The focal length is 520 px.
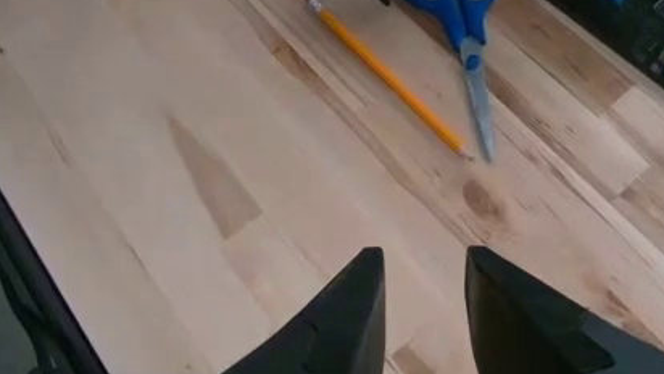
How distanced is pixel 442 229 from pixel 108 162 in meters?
0.240

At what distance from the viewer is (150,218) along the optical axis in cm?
37.0

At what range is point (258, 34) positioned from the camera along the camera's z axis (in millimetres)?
416

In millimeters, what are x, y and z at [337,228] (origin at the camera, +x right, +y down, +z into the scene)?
(5, 27, 354)

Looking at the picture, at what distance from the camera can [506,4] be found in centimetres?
40.4

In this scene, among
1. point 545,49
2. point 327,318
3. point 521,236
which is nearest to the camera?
point 327,318

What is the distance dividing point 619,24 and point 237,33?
28.7cm

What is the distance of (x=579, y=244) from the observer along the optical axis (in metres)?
0.332

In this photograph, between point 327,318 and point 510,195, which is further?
point 510,195

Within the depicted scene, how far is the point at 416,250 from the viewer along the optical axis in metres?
0.342

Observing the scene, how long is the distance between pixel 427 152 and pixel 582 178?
0.354ft

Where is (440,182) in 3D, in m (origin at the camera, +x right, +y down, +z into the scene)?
(0.075, -0.003, 0.357)

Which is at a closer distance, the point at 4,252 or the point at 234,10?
the point at 4,252

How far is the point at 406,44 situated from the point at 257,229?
180 millimetres

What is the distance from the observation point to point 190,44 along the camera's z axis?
41.9 cm

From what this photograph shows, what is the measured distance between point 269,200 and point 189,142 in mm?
76

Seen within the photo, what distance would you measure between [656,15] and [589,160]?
107mm

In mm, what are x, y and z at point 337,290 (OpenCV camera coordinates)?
(1, 16, 84)

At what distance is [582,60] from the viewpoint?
0.380 meters

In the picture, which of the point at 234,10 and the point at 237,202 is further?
the point at 234,10

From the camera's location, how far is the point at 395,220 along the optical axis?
35.1 centimetres

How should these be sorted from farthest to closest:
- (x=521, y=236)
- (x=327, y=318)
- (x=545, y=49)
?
(x=545, y=49) → (x=521, y=236) → (x=327, y=318)

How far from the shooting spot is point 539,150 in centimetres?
35.7
